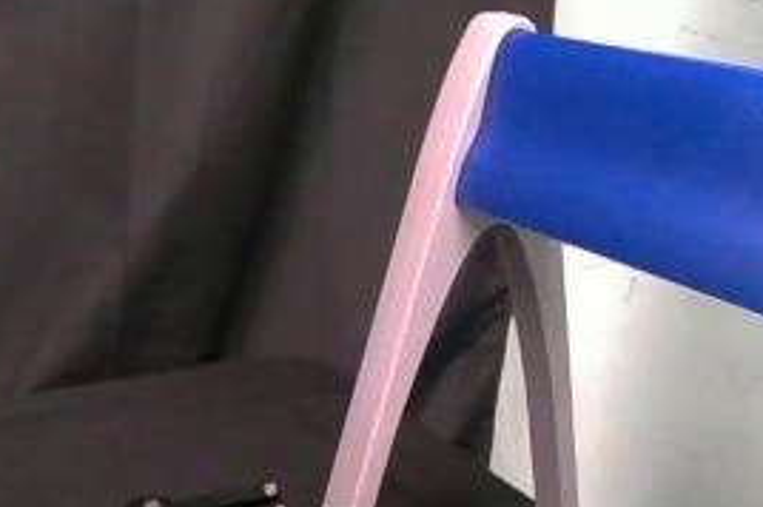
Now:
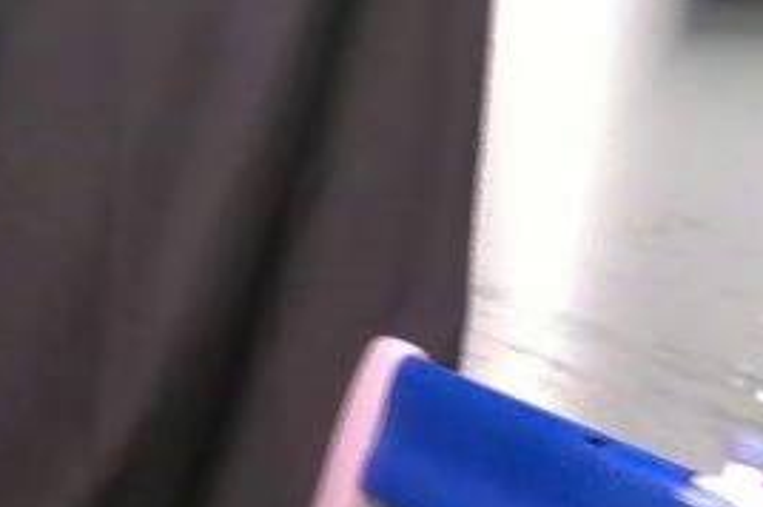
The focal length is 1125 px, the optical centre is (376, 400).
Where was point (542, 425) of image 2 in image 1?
[712, 78]
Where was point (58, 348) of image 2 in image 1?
[82, 113]
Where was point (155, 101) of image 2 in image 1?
out of view
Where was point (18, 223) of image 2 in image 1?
out of view
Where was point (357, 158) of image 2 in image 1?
out of view
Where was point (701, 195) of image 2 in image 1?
out of view
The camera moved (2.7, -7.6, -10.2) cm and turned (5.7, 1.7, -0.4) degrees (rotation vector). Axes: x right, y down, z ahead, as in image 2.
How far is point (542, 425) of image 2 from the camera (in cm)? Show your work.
Match in image 1: (712, 78)
Lens distortion: small
Without the rotation = (712, 78) rotated by (-5.7, -1.7, 0.4) degrees = (671, 200)
Parallax in y = 200 - 425 = -225 px
Pixels from centre = 200 - 400 = -200 px
Depth = (focal length * move down - pixels from centre * move ahead) / parallax = (1125 * (-7.6) - (-200) * (-10.2)) / (-225) = (-8550 - 2040) / (-225) = -10590 / (-225) = 47.1 cm
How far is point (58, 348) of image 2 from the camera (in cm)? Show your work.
Match in image 1: (82, 113)
Lens distortion: small
Without the rotation = (82, 113) rotated by (-5.7, -1.7, 0.4) degrees = (54, 226)
Parallax in y = 226 - 348 = -122 px
Pixels from centre = 226 - 400 = -174 px
Depth = (focal length * move down - pixels from centre * move ahead) / parallax = (1125 * (-7.6) - (-174) * (-10.2)) / (-122) = (-8550 - 1774.8) / (-122) = -10324.8 / (-122) = 84.6 cm
